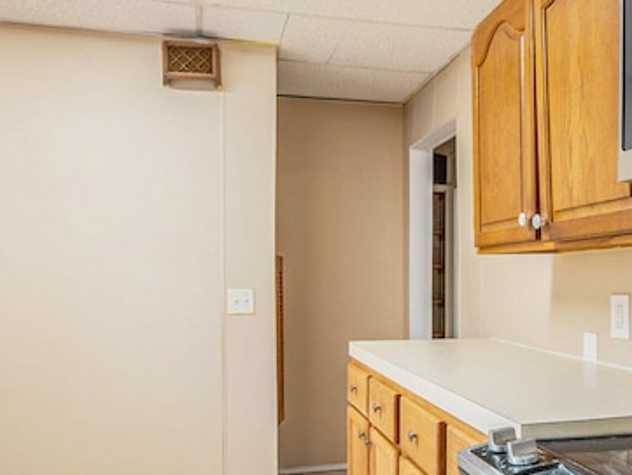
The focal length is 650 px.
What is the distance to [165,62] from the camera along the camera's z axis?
10.0ft

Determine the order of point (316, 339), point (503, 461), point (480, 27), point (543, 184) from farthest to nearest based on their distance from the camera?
point (316, 339), point (480, 27), point (543, 184), point (503, 461)

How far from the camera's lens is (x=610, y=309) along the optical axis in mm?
1877

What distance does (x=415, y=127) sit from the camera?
3.78 meters

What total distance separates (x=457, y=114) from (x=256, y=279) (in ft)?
4.08

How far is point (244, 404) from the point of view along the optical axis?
308 centimetres

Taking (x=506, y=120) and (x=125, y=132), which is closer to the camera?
(x=506, y=120)

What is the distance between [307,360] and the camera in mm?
3901

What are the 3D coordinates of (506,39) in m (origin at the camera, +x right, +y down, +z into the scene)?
(0.57, -0.59, 1.93)

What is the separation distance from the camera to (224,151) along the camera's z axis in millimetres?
3139

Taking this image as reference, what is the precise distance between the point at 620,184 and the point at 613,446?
1.83 feet

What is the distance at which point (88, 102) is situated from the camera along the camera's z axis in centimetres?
309

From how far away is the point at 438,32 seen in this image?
2.86 m

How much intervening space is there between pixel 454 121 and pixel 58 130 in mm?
1803

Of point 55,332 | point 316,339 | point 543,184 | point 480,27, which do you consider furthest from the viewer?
point 316,339

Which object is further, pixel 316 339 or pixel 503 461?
pixel 316 339

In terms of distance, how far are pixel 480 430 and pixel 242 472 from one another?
199 centimetres

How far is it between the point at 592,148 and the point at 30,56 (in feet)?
8.26

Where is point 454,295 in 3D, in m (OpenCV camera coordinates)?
(0.94, 0.39, 4.30)

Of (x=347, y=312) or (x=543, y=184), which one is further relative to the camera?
(x=347, y=312)

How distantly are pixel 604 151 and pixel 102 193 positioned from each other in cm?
231

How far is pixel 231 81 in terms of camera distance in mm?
3148

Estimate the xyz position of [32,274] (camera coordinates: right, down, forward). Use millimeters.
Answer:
(-1217, 171, 3008)
